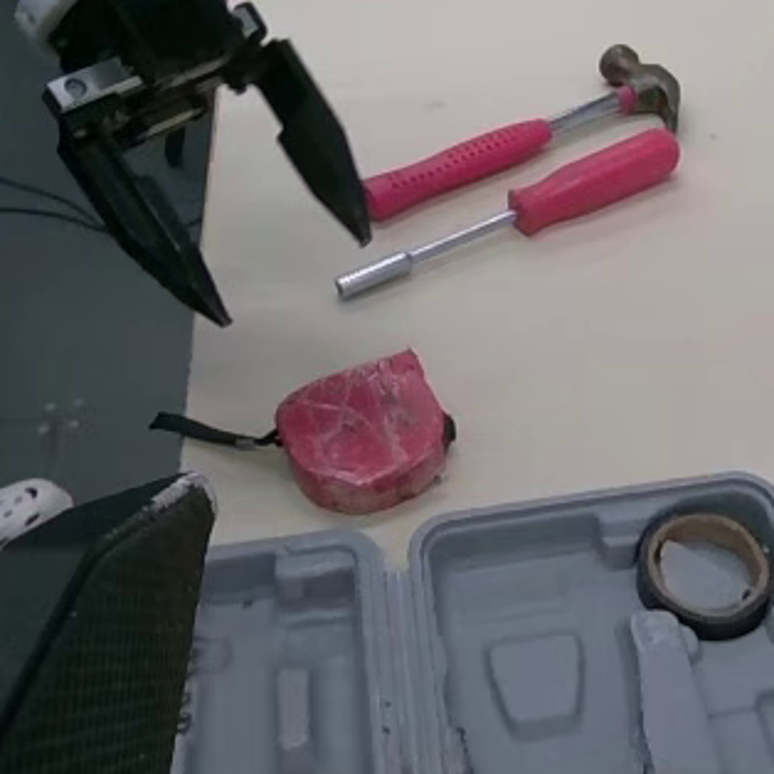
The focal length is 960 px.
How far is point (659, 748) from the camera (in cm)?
25.3
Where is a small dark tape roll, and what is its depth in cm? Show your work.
Position in the image: (721, 531)
Opposite edges: (645, 536), (768, 609)
Apparent span = √((768 - 645)² + (609 - 536)²) = 143 px
Real span ≈ 4.2 cm
Distance = focal length · real span / apparent span = 960 · 4.2 / 143 = 28.2 cm
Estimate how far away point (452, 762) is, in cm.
25.7
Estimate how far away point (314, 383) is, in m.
0.355
